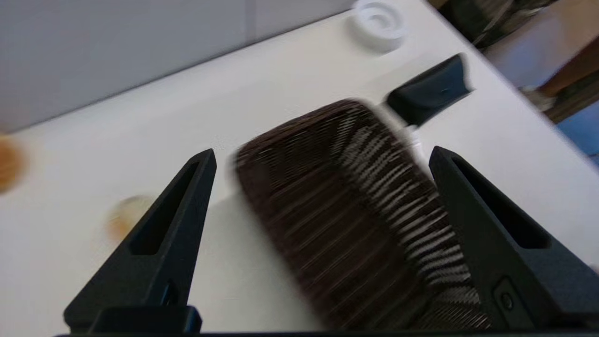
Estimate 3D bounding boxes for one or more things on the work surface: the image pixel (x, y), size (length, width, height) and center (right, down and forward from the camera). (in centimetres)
black plastic object: [426, 94], [16.8, 7.0, 3.8], [22.5, -12.7, 51.0] cm

